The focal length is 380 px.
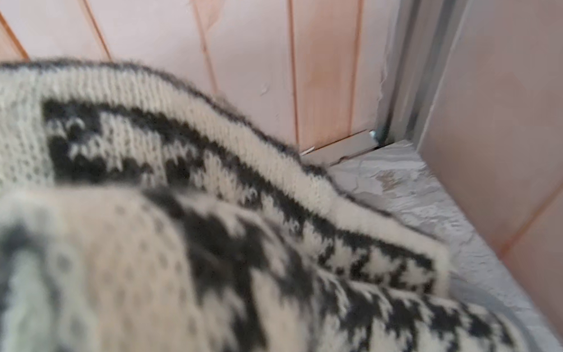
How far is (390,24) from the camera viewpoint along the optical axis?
0.307 metres

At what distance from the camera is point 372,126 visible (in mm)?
369

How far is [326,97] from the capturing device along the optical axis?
0.331 m

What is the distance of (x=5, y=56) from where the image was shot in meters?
0.220

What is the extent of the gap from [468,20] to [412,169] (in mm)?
127

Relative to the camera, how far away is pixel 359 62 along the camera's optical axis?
0.319 m

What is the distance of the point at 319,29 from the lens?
0.289 metres

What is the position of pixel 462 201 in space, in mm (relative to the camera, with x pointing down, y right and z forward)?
(23, 145, 350)

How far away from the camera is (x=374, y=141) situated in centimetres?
38.1

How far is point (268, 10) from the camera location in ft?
0.874

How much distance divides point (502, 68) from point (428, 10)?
5.9 cm

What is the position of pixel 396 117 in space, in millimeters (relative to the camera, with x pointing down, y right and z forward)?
(-44, 93, 355)

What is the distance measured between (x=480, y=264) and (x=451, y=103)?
4.60 inches

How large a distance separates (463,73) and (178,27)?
0.203m

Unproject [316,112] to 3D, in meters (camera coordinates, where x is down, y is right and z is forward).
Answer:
(-0.049, 0.026, 0.339)

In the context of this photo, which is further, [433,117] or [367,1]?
[433,117]

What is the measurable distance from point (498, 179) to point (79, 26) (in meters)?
0.302

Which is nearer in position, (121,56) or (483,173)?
(121,56)

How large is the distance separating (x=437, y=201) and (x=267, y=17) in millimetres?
205

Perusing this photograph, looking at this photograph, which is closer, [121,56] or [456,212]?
[121,56]

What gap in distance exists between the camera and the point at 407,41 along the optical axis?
0.312 metres
